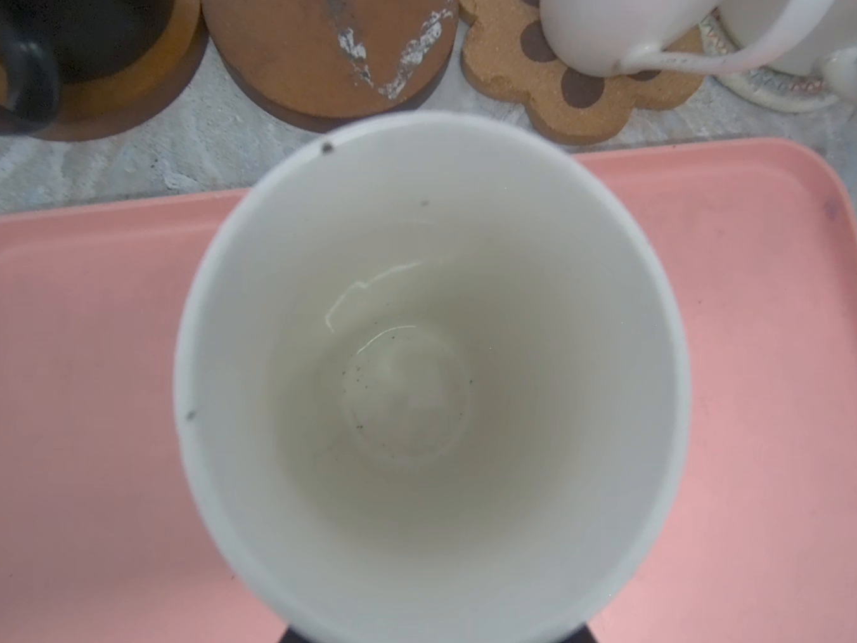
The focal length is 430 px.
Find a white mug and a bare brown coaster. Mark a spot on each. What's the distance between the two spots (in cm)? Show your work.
White mug: pixel (432, 396), depth ≈ 16.3 cm
Bare brown coaster: pixel (331, 26), depth ≈ 18.2 cm
Gap in the image plane ≈ 15.2 cm
Depth gap = 18.2 - 16.3 = 1.9 cm
Total distance = sqrt(gap in the image plane^2 + depth gap^2) = sqrt(15.2^2 + 1.9^2) = 15.3 cm
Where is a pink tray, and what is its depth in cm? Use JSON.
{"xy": [68, 597], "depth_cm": 14.7}
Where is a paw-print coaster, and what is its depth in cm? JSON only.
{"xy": [580, 108], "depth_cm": 19.6}
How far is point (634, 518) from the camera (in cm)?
7.1
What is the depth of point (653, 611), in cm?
16.5
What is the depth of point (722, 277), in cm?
19.0
